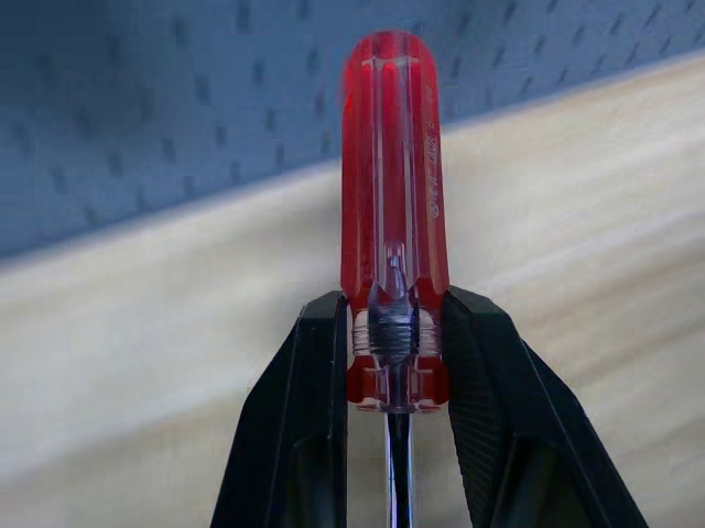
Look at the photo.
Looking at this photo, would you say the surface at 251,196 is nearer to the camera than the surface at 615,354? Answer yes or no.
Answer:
No
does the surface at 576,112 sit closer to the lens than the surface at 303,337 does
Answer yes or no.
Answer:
No
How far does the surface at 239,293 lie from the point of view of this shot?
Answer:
About 19.5 centimeters
